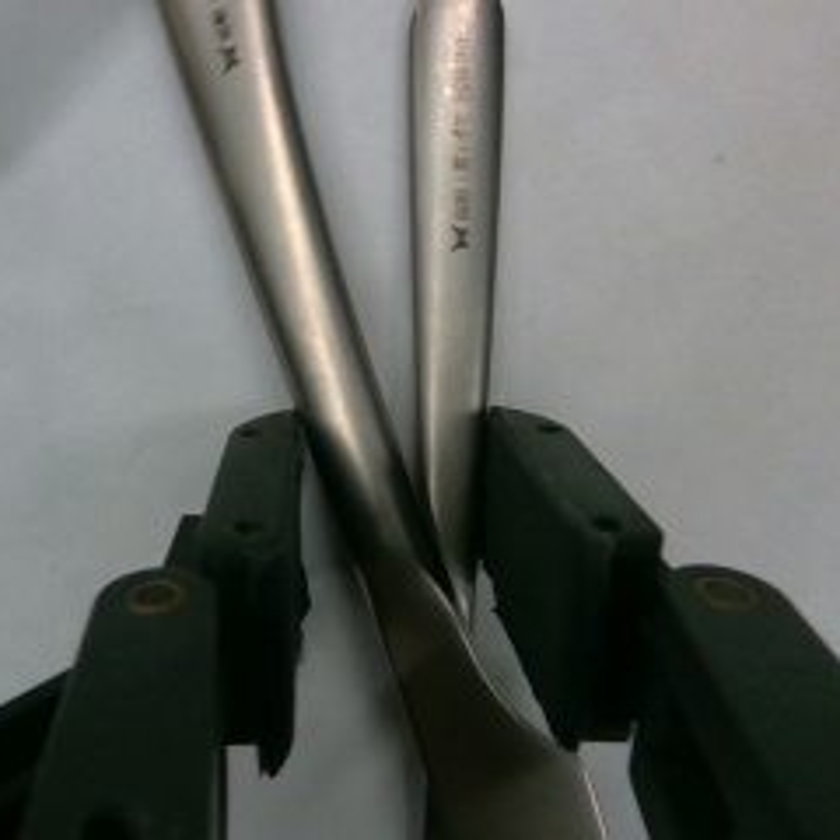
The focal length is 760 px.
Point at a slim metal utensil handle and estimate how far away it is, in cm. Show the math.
Pixel: (460, 250)
Endpoints: (418, 308), (491, 308)
Size in the image = 491 − 418 = 73 px
Physical size ≈ 1.0 cm
Distance from the camera = focal length × physical size / size in the image = 760 × 1.0 / 73 = 10.4 cm
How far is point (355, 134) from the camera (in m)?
0.11
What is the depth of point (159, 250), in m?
0.11
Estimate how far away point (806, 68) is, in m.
0.11
